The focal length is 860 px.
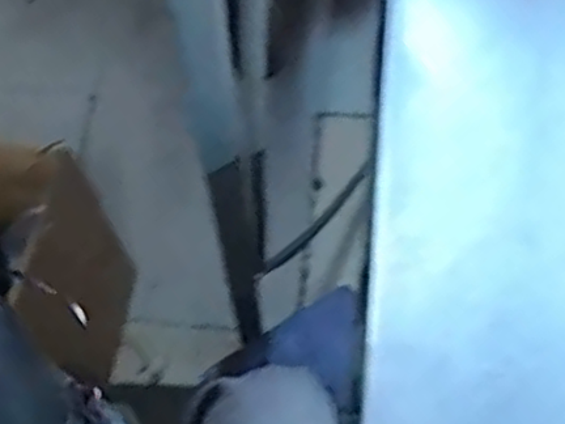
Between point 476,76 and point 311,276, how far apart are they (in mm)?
759

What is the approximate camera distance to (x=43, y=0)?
1.685m

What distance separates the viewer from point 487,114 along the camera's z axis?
57.1 centimetres

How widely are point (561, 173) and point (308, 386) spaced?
21.3cm

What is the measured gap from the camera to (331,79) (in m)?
1.483

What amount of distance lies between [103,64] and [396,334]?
1201mm

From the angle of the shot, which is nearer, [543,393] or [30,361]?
[30,361]

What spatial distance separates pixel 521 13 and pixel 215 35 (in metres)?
0.221

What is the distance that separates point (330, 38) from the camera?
1.479 metres

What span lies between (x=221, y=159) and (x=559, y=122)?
0.877ft

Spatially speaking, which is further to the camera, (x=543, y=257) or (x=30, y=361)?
(x=543, y=257)

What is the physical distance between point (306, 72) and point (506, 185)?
3.225ft

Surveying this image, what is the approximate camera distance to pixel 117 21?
5.602 feet

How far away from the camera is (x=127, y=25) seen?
1.711 metres

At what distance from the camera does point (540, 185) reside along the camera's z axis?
55.0 centimetres

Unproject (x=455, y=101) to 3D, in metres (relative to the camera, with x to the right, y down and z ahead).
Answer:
(0.117, -0.074, 0.576)

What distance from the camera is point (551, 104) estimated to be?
1.885 feet

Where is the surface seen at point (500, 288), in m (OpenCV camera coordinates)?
(0.133, 0.047, 0.524)

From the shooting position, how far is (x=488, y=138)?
1.854ft

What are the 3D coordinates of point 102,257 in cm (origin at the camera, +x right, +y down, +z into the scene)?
(-24.4, 6.1, 116.4)
